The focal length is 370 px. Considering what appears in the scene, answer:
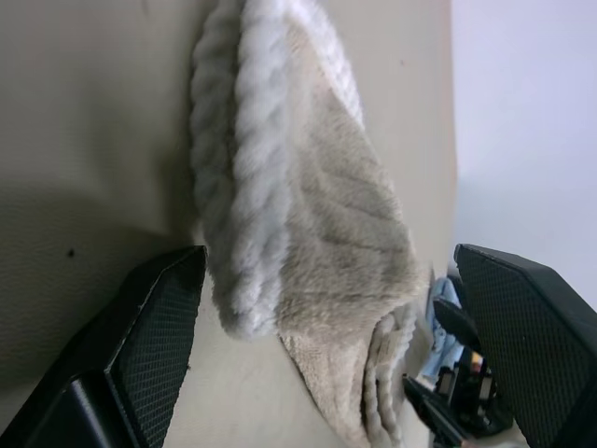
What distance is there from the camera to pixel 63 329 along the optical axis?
0.226ft

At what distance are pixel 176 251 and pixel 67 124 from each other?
3.4cm

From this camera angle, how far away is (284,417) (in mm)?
151

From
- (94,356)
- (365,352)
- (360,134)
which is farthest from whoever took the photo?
(365,352)

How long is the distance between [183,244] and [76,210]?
25mm

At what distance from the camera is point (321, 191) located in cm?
10.4

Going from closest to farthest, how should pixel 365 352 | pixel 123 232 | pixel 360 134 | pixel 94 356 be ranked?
pixel 94 356 → pixel 123 232 → pixel 360 134 → pixel 365 352

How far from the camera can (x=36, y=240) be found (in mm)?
64

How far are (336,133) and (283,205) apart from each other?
0.151 feet

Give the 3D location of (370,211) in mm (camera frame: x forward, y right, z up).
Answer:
(111, 20, 5)

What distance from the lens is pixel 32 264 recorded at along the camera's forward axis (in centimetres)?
6.4

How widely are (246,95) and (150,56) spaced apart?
22mm

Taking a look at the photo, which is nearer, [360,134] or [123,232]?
[123,232]

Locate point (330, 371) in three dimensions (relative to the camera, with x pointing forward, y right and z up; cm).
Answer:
(18.0, 1.3, -7.1)

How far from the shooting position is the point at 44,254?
65 mm

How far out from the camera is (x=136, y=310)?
0.210 ft

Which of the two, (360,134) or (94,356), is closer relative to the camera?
(94,356)

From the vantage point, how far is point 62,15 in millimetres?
64

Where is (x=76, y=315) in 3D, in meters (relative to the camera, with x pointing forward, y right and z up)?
(0.070, -0.044, -0.017)

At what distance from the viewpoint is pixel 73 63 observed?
6.6 centimetres

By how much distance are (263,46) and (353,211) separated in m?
0.050

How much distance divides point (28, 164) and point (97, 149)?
0.013 metres

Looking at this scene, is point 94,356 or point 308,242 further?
point 308,242
